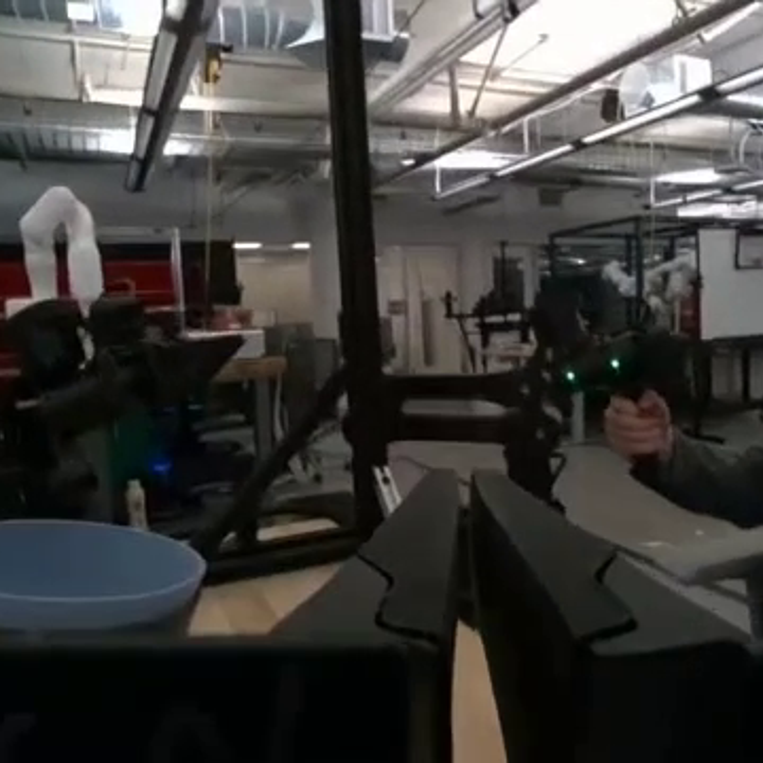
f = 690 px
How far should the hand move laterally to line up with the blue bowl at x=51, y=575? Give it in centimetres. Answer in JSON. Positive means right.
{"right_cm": -23.4}
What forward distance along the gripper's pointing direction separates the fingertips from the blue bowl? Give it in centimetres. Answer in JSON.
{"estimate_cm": 26.0}
